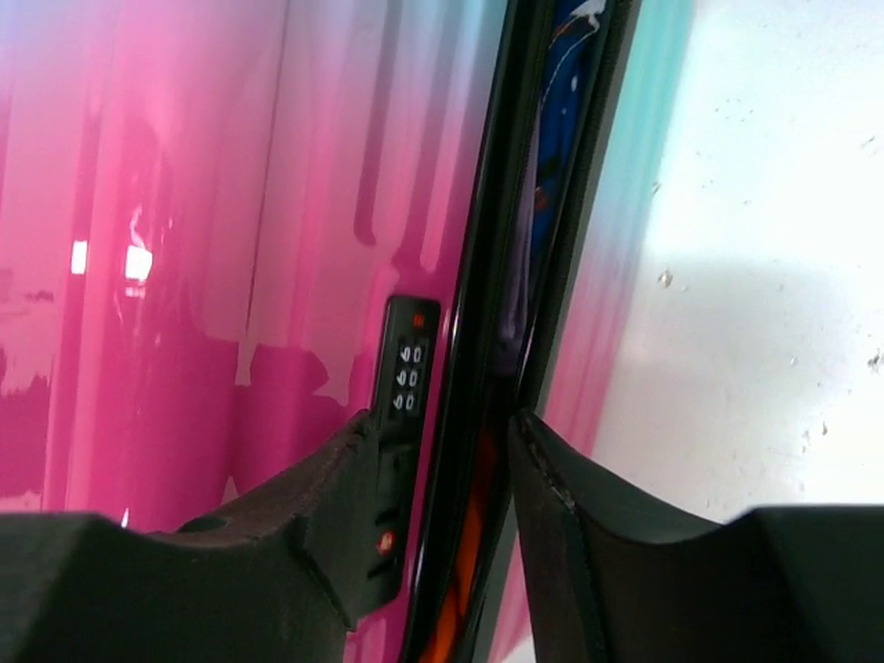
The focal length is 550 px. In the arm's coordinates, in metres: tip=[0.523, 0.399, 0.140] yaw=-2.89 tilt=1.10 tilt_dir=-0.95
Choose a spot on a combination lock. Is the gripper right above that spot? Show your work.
Combination lock: pixel (409, 355)
Going straight down, the gripper lands at: (441, 420)
Offset right in the image: about -0.001 m
Offset up in the image: about 0.017 m
Image right, in the arm's axes = (cos(yaw), sin(yaw)) = (cos(-2.89), sin(-2.89)) = (-0.969, -0.249)
Image up, in the arm's axes = (-sin(yaw), cos(yaw)) = (0.249, -0.969)
Move = offset right * image right + offset up * image up = -0.001 * (-0.969, -0.249) + 0.017 * (0.249, -0.969) = (0.005, -0.016) m
New position = tip + move = (0.523, 0.399) + (0.005, -0.016) = (0.528, 0.383) m
Distance to move = sqrt(0.005^2 + (-0.016)^2) = 0.017 m
Lined up (within 0.02 m)? 0.017 < 0.02, so yes
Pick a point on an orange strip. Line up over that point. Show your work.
Orange strip: pixel (471, 540)
Going straight down, the gripper lands at: (441, 420)
Offset right in the image: about -0.001 m
Offset up in the image: about -0.035 m
Image right, in the arm's axes = (cos(yaw), sin(yaw)) = (cos(-2.89), sin(-2.89)) = (-0.969, -0.249)
Image up, in the arm's axes = (-sin(yaw), cos(yaw)) = (0.249, -0.969)
Move = offset right * image right + offset up * image up = -0.001 * (-0.969, -0.249) + (-0.035) * (0.249, -0.969) = (-0.008, 0.034) m
New position = tip + move = (0.523, 0.399) + (-0.008, 0.034) = (0.515, 0.433) m
Distance to move = sqrt((-0.008)^2 + 0.034^2) = 0.035 m
Lined up before the move (within 0.02 m)? 0.035 >= 0.02, so no
